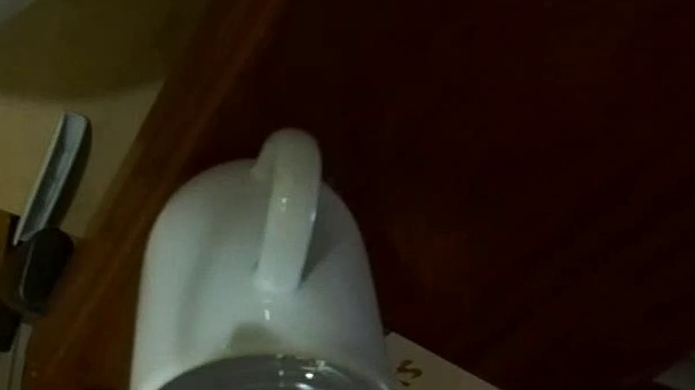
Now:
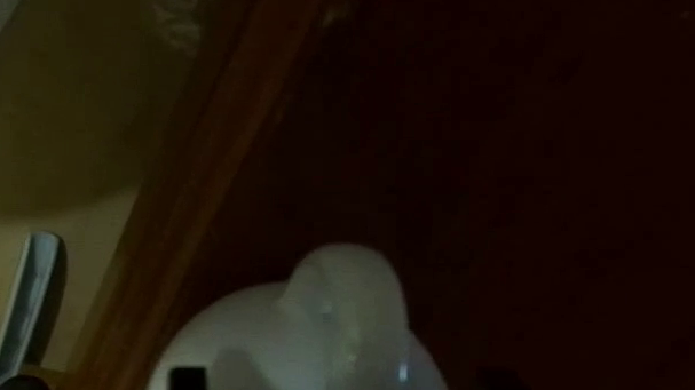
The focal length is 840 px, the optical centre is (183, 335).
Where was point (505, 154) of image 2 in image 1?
[424, 87]
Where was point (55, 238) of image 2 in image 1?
[84, 120]
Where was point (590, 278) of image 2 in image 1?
[481, 185]
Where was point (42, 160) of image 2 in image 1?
[81, 52]
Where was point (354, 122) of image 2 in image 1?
[319, 53]
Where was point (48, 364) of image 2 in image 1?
[67, 228]
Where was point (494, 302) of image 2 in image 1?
[411, 196]
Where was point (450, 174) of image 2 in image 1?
[384, 97]
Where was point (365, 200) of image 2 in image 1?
[323, 110]
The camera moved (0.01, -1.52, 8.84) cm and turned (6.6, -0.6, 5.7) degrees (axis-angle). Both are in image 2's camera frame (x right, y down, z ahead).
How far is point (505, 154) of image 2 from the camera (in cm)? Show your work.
In image 1: (424, 87)
Lens distortion: small
Without the rotation = (424, 87) rotated by (-6.6, 0.6, -5.7) degrees = (406, 166)
Parallax in x = 406 - 505 = -99 px
Pixels from centre = 406 - 183 = 223 px
Depth = (focal length * move right - pixels from centre * move ahead) / parallax = (840 * 0.01 - 223 * 8.84) / (-99) = (8.4 - 1971.32) / (-99) = -1962.92 / (-99) = 19.8 cm
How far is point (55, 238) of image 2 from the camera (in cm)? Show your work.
In image 1: (84, 120)
Lens distortion: small
Without the rotation = (84, 120) rotated by (-6.6, 0.6, -5.7) degrees = (79, 231)
Parallax in x = 79 - 55 = 24 px
Pixels from centre = 79 - 183 = -104 px
Depth = (focal length * move right - pixels from centre * move ahead) / parallax = (840 * 0.01 - (-104) * 8.84) / 24 = (8.4 - (-919.36)) / 24 = 927.76 / 24 = 38.7 cm
